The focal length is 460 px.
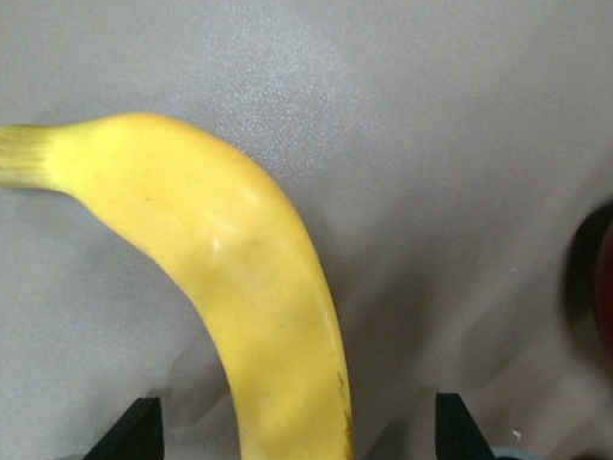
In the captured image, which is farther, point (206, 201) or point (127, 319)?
point (127, 319)

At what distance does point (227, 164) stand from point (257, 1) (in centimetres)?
5.6

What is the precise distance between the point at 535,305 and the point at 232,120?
0.117 m

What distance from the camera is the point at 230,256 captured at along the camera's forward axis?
0.117 m

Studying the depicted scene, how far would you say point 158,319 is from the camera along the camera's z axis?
0.485ft

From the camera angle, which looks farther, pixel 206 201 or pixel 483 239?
pixel 483 239

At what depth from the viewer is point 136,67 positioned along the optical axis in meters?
0.141

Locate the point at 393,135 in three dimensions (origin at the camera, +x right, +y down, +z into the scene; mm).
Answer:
(28, -30, 146)

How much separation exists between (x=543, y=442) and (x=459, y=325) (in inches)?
2.11

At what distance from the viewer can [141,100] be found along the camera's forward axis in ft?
0.466

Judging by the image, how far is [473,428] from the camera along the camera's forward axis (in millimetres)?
123

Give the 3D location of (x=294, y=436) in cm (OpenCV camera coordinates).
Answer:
(-0.3, 5.3, 11.9)

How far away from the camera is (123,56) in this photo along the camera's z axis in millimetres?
141

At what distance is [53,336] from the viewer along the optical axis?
5.77 inches

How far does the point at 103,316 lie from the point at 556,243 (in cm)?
14.9

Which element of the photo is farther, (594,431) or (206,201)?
(594,431)

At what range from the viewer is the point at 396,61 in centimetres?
14.4

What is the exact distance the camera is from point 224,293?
11.8cm

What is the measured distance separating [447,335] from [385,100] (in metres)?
0.080

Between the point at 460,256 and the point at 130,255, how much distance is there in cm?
10.5

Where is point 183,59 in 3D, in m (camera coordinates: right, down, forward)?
(-0.037, -0.052, 0.142)
